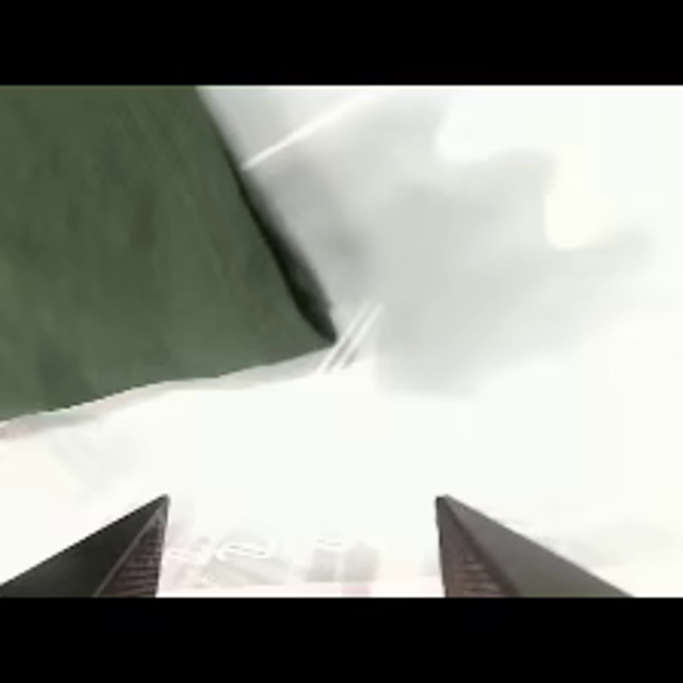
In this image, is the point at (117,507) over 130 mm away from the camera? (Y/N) Y
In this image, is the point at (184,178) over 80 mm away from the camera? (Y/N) Y
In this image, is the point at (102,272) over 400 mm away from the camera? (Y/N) N
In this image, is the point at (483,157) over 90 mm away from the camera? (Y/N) Y
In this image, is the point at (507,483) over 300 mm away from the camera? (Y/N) N
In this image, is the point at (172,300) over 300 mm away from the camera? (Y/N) N
